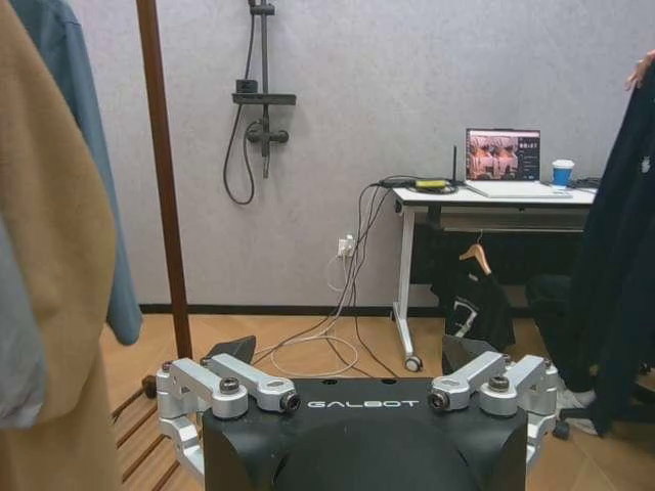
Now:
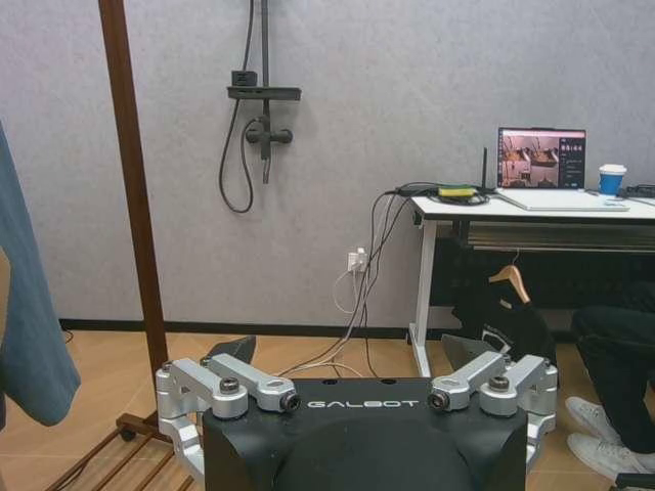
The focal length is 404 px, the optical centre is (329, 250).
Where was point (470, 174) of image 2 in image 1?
[442, 168]
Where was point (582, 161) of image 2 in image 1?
[538, 157]
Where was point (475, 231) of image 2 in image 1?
[446, 215]
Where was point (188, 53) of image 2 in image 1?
[197, 64]
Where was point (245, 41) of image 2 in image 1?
[246, 53]
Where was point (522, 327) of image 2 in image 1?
[485, 295]
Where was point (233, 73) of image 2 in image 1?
[237, 81]
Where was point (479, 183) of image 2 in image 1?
[450, 176]
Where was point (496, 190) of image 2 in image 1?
[465, 182]
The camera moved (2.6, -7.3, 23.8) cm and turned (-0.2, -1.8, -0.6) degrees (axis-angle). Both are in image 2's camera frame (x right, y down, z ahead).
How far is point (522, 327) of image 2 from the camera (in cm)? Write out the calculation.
Same point in image 1: (485, 295)
Lens distortion: small
Corrected for the turn = (485, 295) rotated by (0.2, 1.8, 0.6) degrees = (499, 296)
Disparity in y = 296 - 327 = -31 px
Pixels from centre = 296 - 250 = 46 px
Depth = (focal length · move down - pixels from centre · move ahead) / disparity = (404 · (-7.3) - 46 · 23.8) / (-31) = (-2949.2 - 1094.8) / (-31) = -4044 / (-31) = 130.5 cm
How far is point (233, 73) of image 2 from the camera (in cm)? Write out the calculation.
Same point in image 1: (237, 81)
Lens distortion: small
Corrected for the turn = (237, 81) rotated by (0.2, 1.8, 0.6) degrees = (252, 80)
Disparity in x = 252 - 233 = 19 px
Pixels from centre = 252 - 329 = -77 px
Depth = (focal length · move right - pixels from centre · move ahead) / disparity = (404 · 2.6 - (-77) · 23.8) / 19 = (1050.4 - (-1832.6)) / 19 = 2883 / 19 = 151.7 cm
